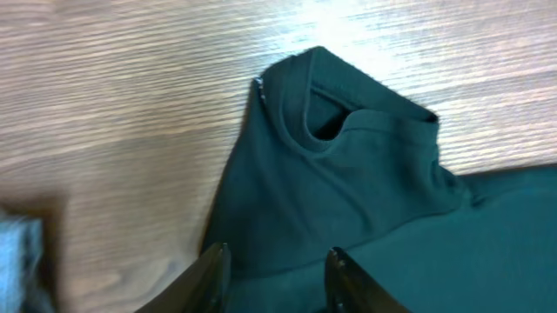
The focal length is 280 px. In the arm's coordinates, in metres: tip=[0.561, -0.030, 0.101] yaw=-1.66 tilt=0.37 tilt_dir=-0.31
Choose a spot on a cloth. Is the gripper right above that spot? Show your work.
Cloth: pixel (337, 182)
Going straight down, the gripper lands at: (266, 191)
Error right in the image: about 0.050 m
Error up in the image: about 0.006 m
Image right, in the arm's axes = (cos(yaw), sin(yaw)) = (cos(-1.66), sin(-1.66)) = (-0.089, -0.996)
Image up, in the arm's axes = (-sin(yaw), cos(yaw)) = (0.996, -0.089)
Move = error right * image right + error up * image up = 0.050 * (-0.089, -0.996) + 0.006 * (0.996, -0.089) = (0.002, -0.050) m
New position = tip + move = (0.561, -0.030) + (0.002, -0.050) = (0.563, -0.080) m
Length of the move = sqrt(0.002^2 + (-0.050)^2) = 0.050 m
Lined up (within 0.02 m)? 0.050 >= 0.02, so no
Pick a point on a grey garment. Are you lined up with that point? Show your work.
Grey garment: pixel (23, 298)
Going straight down, the gripper lands at: (266, 191)
Error right in the image: about -0.137 m
Error up in the image: about -0.052 m
Image right, in the arm's axes = (cos(yaw), sin(yaw)) = (cos(-1.66), sin(-1.66)) = (-0.089, -0.996)
Image up, in the arm's axes = (-sin(yaw), cos(yaw)) = (0.996, -0.089)
Move = error right * image right + error up * image up = -0.137 * (-0.089, -0.996) + (-0.052) * (0.996, -0.089) = (-0.040, 0.141) m
New position = tip + move = (0.561, -0.030) + (-0.040, 0.141) = (0.521, 0.111) m
Length of the move = sqrt((-0.040)^2 + 0.141^2) = 0.147 m
Lined up (within 0.02 m)? 0.147 >= 0.02, so no
